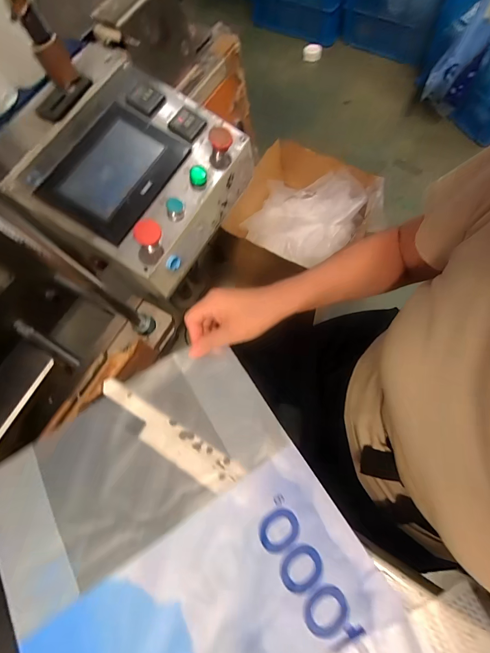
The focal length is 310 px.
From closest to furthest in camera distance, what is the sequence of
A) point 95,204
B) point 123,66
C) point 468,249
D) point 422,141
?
point 468,249
point 95,204
point 123,66
point 422,141

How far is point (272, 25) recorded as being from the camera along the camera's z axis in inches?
75.87

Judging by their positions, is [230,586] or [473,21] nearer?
[230,586]

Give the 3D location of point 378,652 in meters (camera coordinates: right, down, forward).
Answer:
(0.112, 0.272, 0.258)

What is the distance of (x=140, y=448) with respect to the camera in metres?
0.34

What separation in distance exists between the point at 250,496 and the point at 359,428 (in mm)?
177

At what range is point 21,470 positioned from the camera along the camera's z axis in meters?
0.36

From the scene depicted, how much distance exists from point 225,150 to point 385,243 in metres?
0.31

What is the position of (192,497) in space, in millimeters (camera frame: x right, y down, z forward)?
(-51, 172, 319)

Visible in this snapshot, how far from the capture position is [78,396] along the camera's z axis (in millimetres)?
435

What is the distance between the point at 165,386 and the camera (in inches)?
14.38

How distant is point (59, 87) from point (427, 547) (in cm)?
86.8

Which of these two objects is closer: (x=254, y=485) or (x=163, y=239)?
(x=254, y=485)

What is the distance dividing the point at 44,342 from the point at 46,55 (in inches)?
17.98

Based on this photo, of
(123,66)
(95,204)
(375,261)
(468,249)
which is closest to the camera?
(468,249)

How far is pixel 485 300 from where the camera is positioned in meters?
0.22

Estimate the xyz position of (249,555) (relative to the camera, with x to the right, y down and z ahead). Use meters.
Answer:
(0.006, 0.213, 0.293)

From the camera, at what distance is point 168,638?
0.28 meters

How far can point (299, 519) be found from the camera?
30.2cm

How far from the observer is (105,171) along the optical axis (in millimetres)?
501

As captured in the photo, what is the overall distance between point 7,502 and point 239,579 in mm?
255

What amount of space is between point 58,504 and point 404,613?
0.34 m

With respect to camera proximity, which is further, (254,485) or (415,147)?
(415,147)
